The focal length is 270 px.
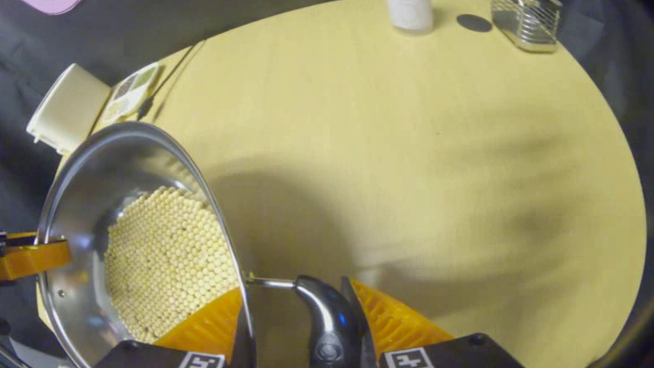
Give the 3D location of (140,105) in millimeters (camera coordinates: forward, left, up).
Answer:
(417, 372, 180)

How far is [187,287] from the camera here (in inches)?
6.99

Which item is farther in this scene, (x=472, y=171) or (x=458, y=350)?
(x=472, y=171)

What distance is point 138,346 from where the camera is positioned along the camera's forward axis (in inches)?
2.22

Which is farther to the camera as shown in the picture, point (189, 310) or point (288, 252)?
point (288, 252)

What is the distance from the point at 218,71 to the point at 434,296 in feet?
1.540

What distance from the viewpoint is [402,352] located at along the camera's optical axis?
0.070 meters

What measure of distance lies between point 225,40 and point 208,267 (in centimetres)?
49.6

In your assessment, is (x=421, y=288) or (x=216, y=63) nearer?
(x=421, y=288)

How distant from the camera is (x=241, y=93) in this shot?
0.346 metres

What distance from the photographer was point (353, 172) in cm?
25.1

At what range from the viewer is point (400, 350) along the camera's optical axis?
0.232ft

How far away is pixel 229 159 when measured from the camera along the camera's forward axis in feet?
0.984

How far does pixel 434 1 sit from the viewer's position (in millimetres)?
331

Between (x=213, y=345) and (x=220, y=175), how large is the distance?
0.812 ft

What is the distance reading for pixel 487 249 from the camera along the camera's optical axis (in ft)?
0.617

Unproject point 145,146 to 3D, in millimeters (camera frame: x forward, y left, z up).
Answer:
(171, 141, 33)

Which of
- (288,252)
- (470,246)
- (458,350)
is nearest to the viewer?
(458,350)

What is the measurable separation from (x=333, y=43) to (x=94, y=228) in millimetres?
413

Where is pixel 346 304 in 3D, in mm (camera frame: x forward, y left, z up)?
(107, -10, -61)

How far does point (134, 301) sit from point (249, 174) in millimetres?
198

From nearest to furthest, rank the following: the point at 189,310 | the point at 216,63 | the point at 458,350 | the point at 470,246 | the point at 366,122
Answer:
1. the point at 458,350
2. the point at 189,310
3. the point at 470,246
4. the point at 366,122
5. the point at 216,63
